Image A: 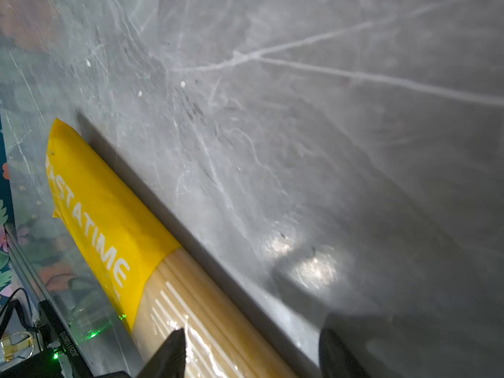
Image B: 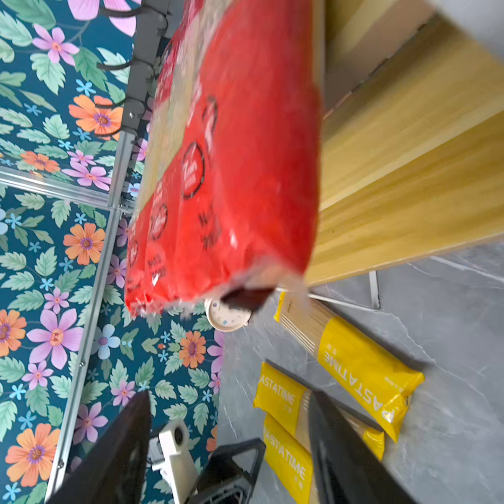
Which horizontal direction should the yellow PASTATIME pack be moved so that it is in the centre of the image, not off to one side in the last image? left
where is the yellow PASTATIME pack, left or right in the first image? left
